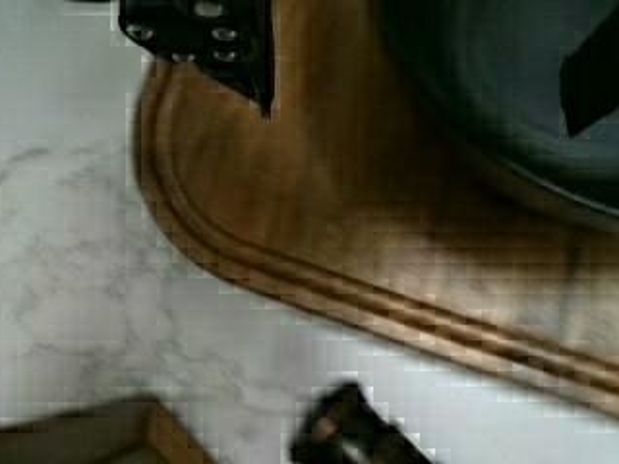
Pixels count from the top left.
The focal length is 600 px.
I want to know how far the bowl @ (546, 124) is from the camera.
The bowl @ (546, 124) sits about 219 mm away.
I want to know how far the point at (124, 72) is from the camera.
The point at (124, 72) sits about 244 mm away.
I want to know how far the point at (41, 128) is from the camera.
The point at (41, 128) sits about 241 mm away.
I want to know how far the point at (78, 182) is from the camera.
The point at (78, 182) sits about 237 mm away.
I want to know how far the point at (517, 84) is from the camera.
The point at (517, 84) sits about 222 mm away.
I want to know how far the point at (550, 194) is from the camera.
The point at (550, 194) sits about 147 mm away.
